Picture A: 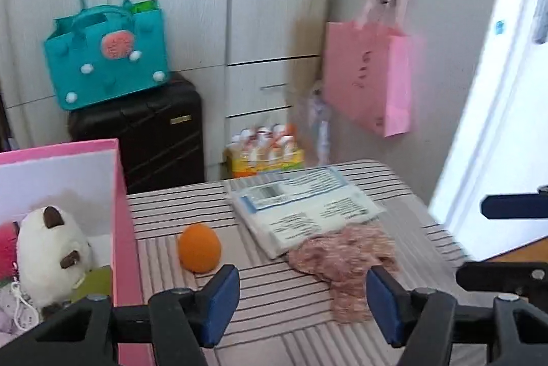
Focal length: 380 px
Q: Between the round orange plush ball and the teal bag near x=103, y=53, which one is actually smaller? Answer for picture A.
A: The round orange plush ball.
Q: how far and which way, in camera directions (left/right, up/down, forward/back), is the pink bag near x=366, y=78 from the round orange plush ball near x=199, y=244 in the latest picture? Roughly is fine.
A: Right by 27cm / up by 33cm / forward by 65cm.
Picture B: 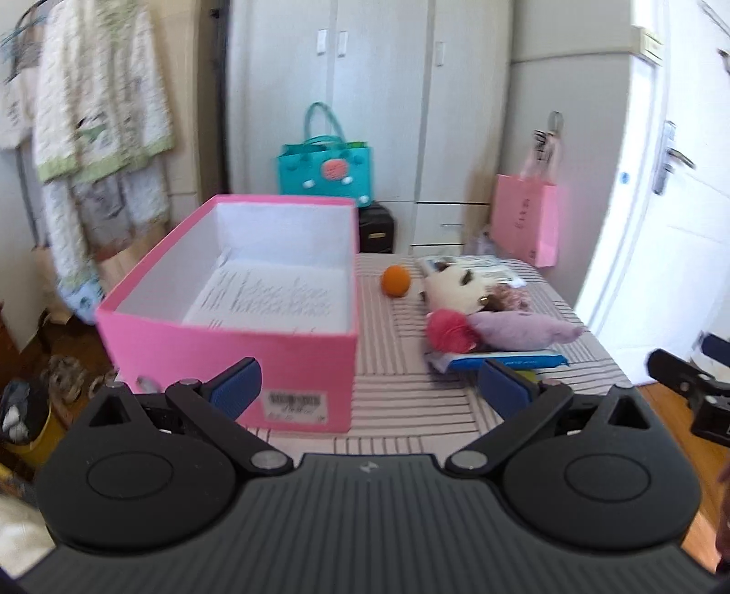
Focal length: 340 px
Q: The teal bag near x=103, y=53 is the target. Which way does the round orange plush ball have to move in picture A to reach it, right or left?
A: Left.
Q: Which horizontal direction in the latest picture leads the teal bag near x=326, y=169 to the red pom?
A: Right.
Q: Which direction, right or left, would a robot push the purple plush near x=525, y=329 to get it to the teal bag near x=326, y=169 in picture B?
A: Left.
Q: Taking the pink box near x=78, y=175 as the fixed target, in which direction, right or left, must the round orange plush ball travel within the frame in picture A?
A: Left.
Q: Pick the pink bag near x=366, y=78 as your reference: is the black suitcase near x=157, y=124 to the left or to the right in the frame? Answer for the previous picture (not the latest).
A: Left.
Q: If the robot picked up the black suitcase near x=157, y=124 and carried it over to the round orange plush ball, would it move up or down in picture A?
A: Down.
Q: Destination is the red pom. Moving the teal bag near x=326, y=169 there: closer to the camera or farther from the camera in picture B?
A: Closer.
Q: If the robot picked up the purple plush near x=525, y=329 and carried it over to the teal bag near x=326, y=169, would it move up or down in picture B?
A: Up.
